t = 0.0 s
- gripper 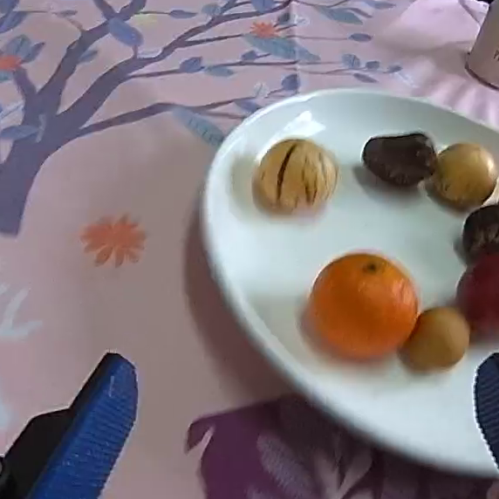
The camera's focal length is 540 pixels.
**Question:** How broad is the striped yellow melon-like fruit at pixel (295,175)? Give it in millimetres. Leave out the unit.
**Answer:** 43

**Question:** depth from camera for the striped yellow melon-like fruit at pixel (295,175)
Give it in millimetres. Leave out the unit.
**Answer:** 265

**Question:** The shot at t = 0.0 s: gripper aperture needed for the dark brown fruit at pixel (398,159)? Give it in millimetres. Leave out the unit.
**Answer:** 45

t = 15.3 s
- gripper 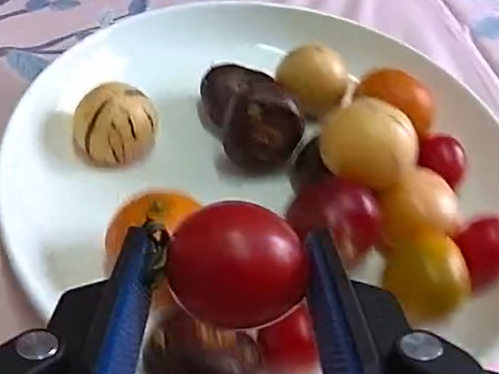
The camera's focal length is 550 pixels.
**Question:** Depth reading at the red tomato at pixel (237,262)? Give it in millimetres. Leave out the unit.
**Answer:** 103

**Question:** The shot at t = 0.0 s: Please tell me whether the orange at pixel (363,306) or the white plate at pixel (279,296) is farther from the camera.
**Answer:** white plate

